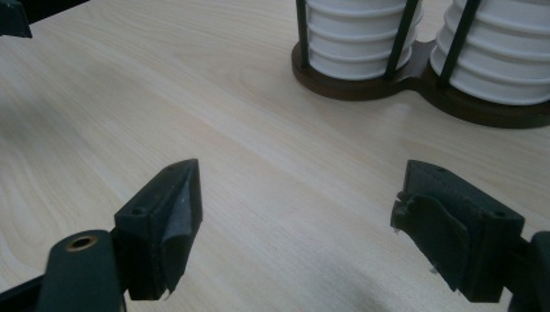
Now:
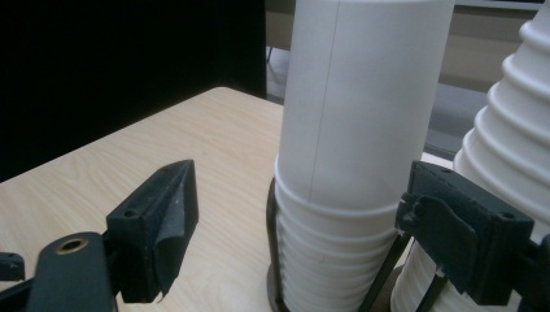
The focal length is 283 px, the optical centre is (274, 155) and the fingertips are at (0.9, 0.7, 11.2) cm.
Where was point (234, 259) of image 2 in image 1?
[255, 53]
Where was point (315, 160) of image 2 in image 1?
out of view
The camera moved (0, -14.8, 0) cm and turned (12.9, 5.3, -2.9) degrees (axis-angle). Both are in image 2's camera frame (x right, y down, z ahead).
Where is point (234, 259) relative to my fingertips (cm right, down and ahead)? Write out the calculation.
Same point in image 1: (255, 53)
Lens distortion: small
Corrected for the turn = (255, 53) rotated by (-12.9, -5.3, 2.9) degrees = (234, 119)
Parallax in y = 119 - 259 = -140 px
Pixels from centre = 119 - 155 = -36 px
Depth = (focal length * move down - pixels from centre * move ahead) / parallax = (283 * (-14.8) - (-36) * 0) / (-140) = (-4188.4 - 0) / (-140) = -4188.4 / (-140) = 29.9 cm
Right of the camera = (x - centre x) * depth / focal length = (234 - 274) * 29.9 / 283 = -4.2 cm
Down from the camera = (y - centre y) * depth / focal length = (259 - 155) * 29.9 / 283 = 11.0 cm
Offset = (right, down, depth) - fingertips = (-4.2, 11.0, 29.9) - (0.9, 0.7, 11.2) = (-5.1, 10.3, 18.7) cm
Would closing now pinch that exact spot? no
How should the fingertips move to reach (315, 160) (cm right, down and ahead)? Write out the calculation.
Same point in image 1: out of view, so can't triangulate
Depth: about 14.8 cm
Right of the camera = (x - centre x) * depth / focal length = (315 - 274) * 14.8 / 283 = 2.1 cm
Down from the camera = (y - centre y) * depth / focal length = (160 - 155) * 14.8 / 283 = 0.3 cm
Offset = (right, down, depth) - fingertips = (2.1, 0.3, 14.8) - (0.9, 0.7, 11.2) = (1.2, -0.4, 3.6) cm
Would closing now pinch that exact spot? no
